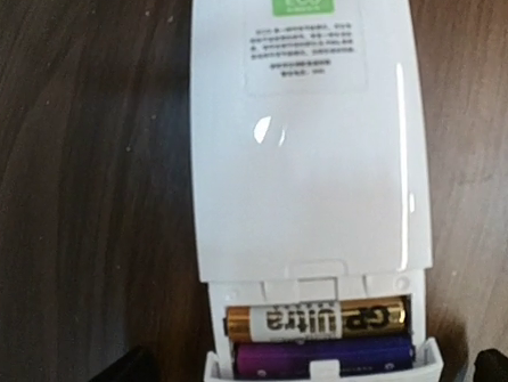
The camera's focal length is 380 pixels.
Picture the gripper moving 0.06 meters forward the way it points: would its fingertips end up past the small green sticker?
yes

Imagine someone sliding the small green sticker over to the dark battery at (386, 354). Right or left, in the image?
right

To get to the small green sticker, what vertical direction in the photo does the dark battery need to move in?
up

